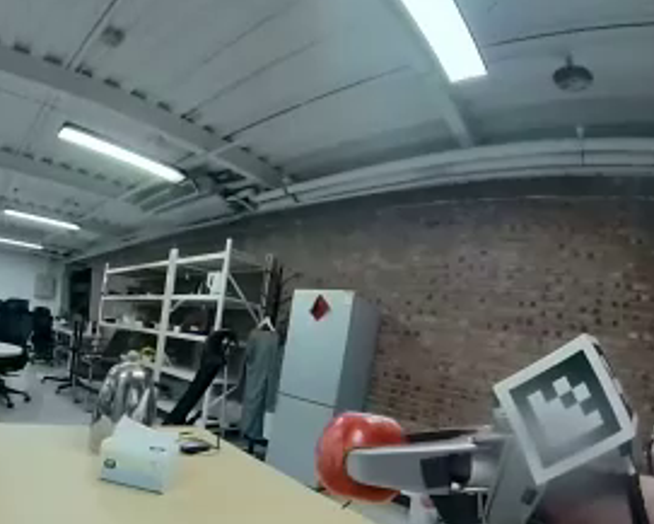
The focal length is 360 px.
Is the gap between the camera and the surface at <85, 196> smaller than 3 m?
No.
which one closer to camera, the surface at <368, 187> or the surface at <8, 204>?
surface at <368, 187>
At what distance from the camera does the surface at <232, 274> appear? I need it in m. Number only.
4.19
